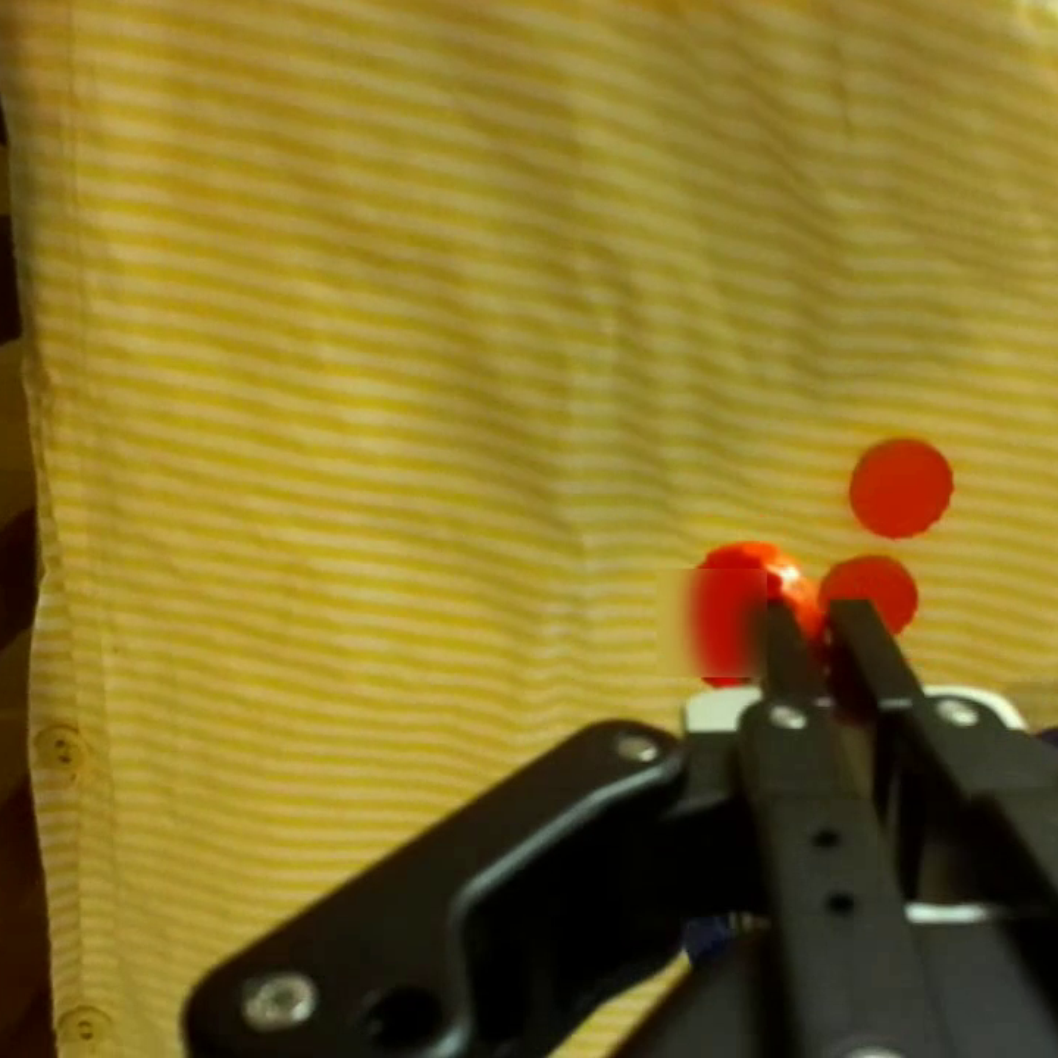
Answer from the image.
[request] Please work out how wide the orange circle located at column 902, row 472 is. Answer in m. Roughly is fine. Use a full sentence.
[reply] The real-world width of the orange circle located at column 902, row 472 is close to 0.03 m.
